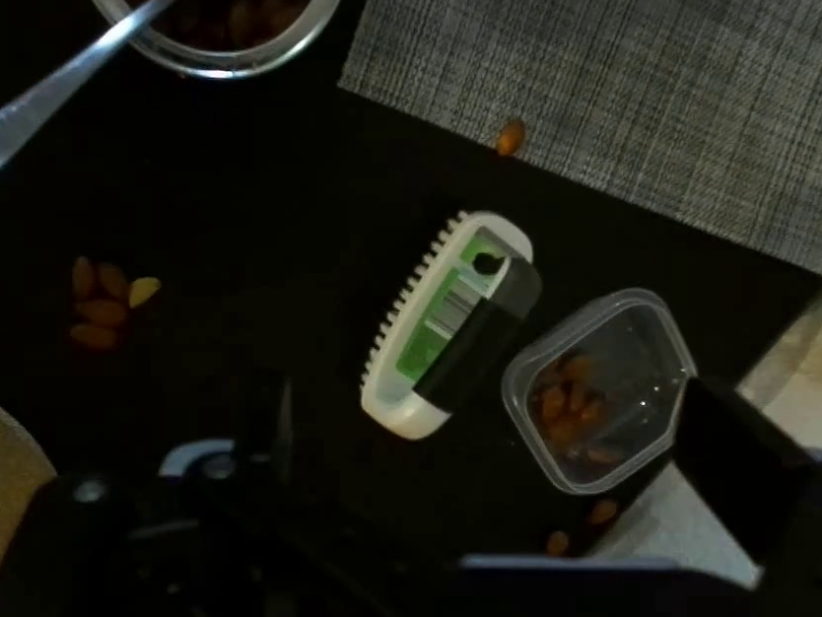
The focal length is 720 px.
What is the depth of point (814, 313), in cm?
40.0
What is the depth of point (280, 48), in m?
0.235
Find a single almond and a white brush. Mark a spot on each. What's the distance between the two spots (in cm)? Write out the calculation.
Single almond: at (512, 137), depth ≈ 32.6 cm
White brush: at (448, 324), depth ≈ 30.4 cm
Gap in the image plane ≈ 9.0 cm
Depth gap = 32.6 − 30.4 = 2.2 cm
Distance = √(gap in the image plane² + depth gap²) = √(9.0² + 2.2²) = 9.3 cm
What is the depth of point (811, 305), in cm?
40.2
